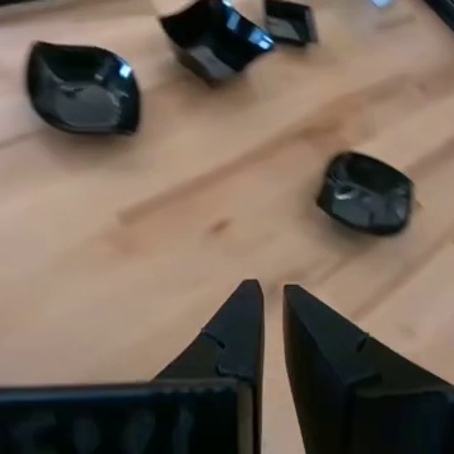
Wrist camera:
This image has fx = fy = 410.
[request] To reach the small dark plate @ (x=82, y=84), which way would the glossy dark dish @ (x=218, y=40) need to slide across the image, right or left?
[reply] left
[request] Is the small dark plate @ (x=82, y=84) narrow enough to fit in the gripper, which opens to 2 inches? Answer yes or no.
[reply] No
